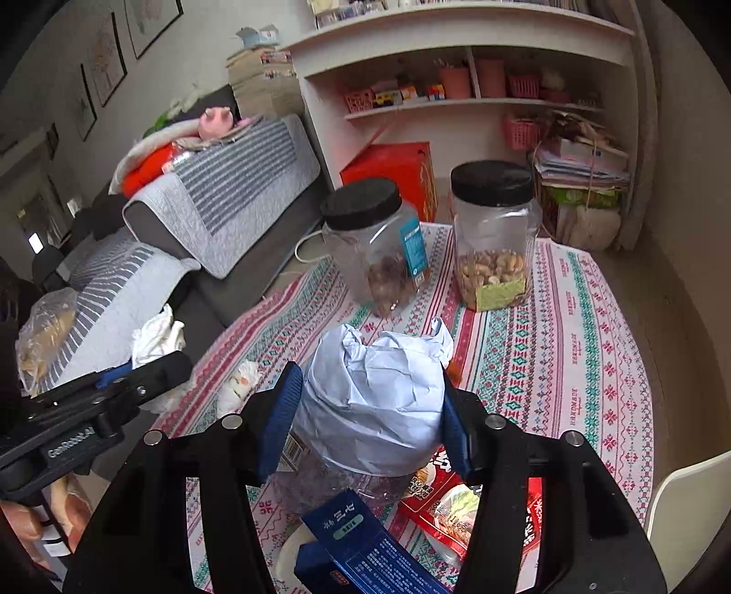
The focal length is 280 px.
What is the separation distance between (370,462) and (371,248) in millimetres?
238

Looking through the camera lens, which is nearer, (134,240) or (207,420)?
(207,420)

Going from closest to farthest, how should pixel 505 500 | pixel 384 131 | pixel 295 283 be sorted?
pixel 505 500 → pixel 295 283 → pixel 384 131

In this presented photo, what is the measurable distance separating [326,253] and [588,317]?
89.9 cm

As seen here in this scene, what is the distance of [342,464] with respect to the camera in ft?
0.347

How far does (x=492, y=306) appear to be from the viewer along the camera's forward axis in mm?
331

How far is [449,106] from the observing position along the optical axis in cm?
88.2

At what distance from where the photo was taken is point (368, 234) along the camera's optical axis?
0.965 ft

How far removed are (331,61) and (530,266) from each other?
0.716 metres

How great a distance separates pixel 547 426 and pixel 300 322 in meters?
0.358

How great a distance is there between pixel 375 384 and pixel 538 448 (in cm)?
6.1

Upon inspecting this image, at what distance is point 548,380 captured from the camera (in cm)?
24.4

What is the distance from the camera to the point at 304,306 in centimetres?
45.6

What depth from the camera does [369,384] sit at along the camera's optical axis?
9.9 centimetres

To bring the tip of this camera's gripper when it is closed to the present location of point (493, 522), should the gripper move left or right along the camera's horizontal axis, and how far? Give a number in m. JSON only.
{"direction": "right", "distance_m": 0.025}

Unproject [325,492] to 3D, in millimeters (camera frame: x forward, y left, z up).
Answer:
(223, 39, -188)

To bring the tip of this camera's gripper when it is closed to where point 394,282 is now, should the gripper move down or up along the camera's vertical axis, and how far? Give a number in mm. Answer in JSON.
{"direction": "up", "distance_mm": 57}

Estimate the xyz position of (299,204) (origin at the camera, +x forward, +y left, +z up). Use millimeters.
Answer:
(1019, 253, 358)

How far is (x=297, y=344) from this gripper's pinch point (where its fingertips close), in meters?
0.271

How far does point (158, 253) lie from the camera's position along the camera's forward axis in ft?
1.731

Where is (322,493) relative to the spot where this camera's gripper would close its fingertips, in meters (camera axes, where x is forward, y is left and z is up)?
(0.093, 0.043, -0.153)

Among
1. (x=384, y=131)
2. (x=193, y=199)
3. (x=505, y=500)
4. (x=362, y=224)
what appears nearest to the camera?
(x=505, y=500)

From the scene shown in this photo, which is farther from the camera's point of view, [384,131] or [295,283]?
[384,131]

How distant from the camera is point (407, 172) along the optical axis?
2.599 ft

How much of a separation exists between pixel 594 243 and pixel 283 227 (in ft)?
3.472

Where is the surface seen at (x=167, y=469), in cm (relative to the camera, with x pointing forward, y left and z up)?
(5.2, 5.4, -4.7)

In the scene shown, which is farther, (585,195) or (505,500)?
(585,195)
